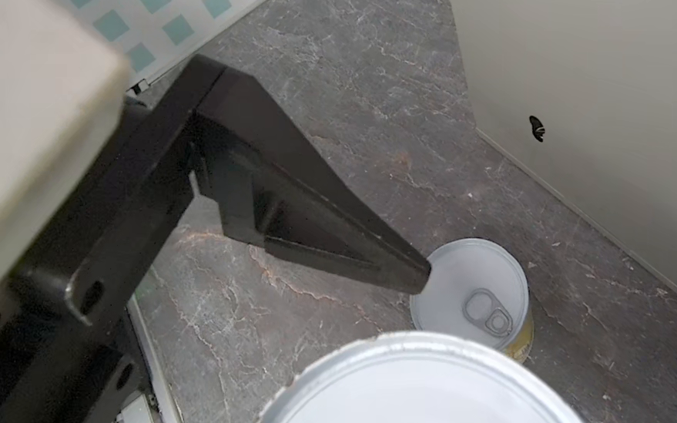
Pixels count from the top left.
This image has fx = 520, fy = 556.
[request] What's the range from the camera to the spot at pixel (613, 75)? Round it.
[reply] 9 in
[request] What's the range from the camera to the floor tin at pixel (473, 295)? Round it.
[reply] 13 in
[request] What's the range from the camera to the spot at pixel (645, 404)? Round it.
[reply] 12 in
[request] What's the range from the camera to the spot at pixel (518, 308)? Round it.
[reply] 12 in
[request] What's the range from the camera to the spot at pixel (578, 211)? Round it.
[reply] 15 in
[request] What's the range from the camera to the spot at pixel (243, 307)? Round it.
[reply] 18 in
